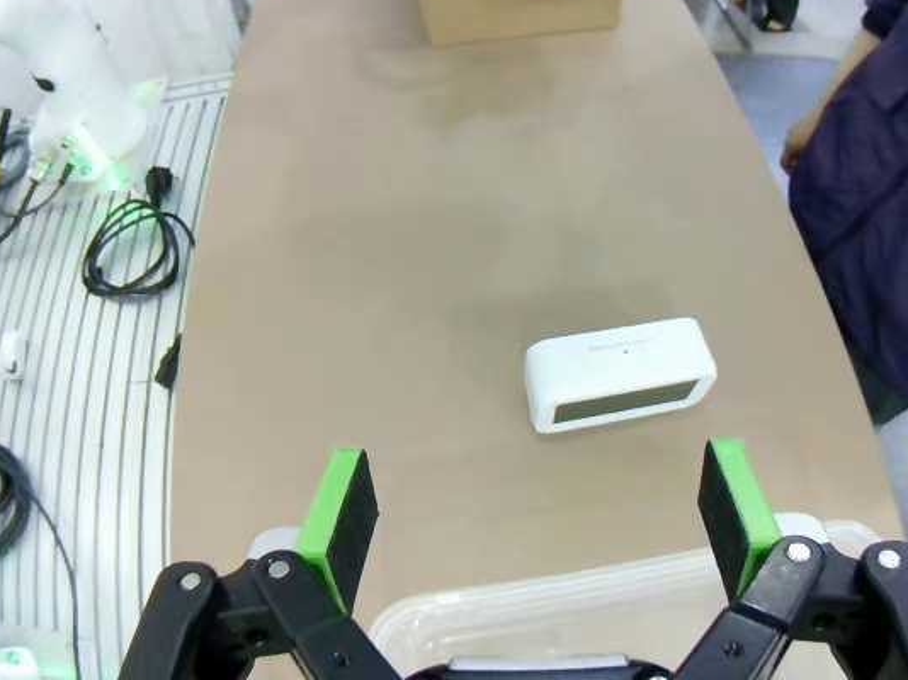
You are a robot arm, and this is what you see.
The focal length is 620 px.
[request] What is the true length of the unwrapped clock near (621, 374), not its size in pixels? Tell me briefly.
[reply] Looks like 14 centimetres.
